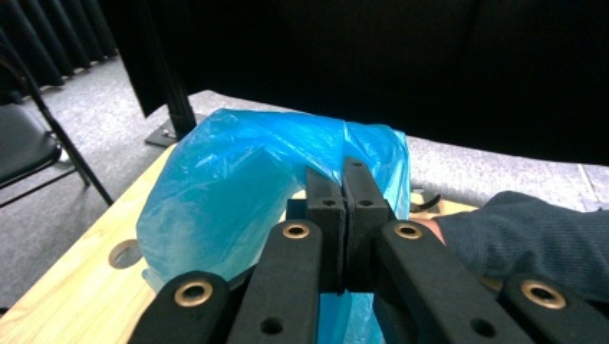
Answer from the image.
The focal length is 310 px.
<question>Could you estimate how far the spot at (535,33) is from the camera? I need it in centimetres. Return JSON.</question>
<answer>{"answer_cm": 99.2}</answer>
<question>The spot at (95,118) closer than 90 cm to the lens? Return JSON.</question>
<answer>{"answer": false}</answer>
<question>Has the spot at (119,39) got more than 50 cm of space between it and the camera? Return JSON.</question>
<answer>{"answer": true}</answer>
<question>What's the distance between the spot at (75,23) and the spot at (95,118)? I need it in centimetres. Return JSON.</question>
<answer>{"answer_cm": 77.0}</answer>
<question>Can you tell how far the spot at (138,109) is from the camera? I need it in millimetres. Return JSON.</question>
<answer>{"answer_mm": 1793}</answer>
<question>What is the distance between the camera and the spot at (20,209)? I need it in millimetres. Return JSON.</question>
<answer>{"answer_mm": 1269}</answer>
